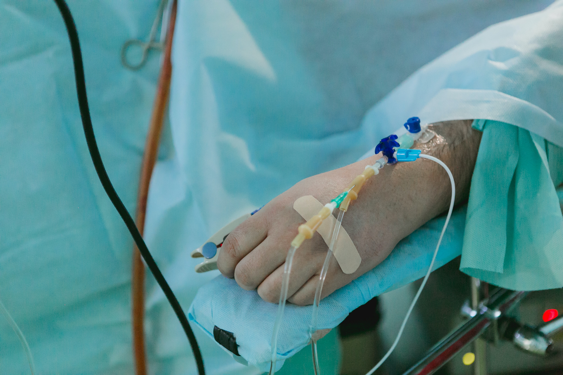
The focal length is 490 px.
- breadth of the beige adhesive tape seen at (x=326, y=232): 1.7 centimetres
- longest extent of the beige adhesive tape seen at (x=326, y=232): 6.6 centimetres
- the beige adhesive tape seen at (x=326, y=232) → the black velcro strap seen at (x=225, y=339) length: 10.2 centimetres
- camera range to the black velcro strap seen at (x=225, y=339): 33.3 centimetres
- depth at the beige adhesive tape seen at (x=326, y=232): 34.8 centimetres
